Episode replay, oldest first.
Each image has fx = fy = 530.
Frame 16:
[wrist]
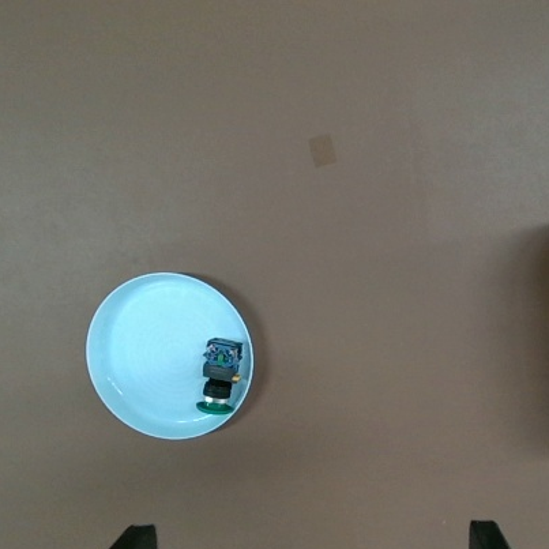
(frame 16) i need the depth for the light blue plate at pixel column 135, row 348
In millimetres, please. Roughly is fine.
587
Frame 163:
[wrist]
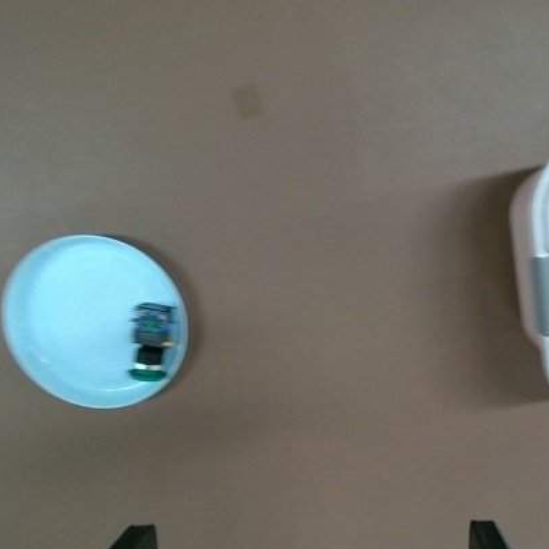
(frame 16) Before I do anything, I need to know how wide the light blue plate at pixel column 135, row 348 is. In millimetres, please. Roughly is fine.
186
